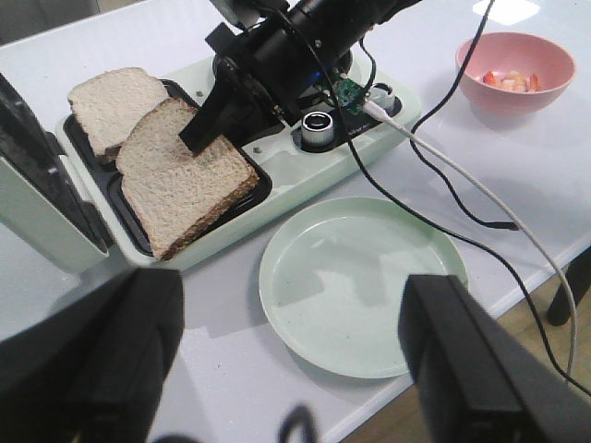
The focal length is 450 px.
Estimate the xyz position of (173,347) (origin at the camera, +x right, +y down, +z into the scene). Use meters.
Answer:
(-0.028, 0.033, 0.104)

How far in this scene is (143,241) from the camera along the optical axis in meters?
0.398

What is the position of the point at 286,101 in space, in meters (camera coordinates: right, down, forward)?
(-0.008, -0.082, 0.372)

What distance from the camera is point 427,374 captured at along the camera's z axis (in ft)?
0.306

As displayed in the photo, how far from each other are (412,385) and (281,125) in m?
0.243

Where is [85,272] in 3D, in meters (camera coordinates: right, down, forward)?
(-0.208, 0.071, 0.450)

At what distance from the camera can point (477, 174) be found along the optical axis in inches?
19.84

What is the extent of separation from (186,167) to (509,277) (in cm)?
30.8

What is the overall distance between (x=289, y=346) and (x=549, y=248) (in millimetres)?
267

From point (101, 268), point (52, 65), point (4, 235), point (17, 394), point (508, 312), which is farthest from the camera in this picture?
point (52, 65)

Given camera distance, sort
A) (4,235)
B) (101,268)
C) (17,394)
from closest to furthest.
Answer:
(17,394) < (101,268) < (4,235)

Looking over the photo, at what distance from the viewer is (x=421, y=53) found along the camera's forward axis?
0.669 metres

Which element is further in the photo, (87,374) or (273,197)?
(273,197)

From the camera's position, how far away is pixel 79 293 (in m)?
0.435

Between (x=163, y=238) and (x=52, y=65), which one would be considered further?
(x=52, y=65)

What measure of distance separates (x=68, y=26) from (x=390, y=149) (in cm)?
62.7

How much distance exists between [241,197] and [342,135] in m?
0.127

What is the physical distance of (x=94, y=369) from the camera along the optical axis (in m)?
0.076

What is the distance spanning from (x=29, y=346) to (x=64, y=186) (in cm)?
35.0

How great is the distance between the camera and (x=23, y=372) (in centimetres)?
6.7

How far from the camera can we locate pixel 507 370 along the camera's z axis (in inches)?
3.07

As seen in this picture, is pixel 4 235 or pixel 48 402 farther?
pixel 4 235

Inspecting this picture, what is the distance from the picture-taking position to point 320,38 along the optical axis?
14.12 inches
